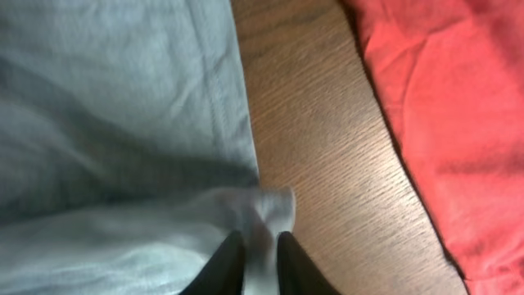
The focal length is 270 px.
In which direction and by how much should the end effector translate sideways to align with the cloth at (443, 46)?
Maybe 4.1 in right.
In the wrist cam, what up/down offset separates the end effector's pointing axis from the cloth at (443, 46)?
Estimate: 2.4 in up.
How deep is the cloth at (443, 46) relative to the fingertips, in the gripper's pointing direction?
Estimated 3.5 in.
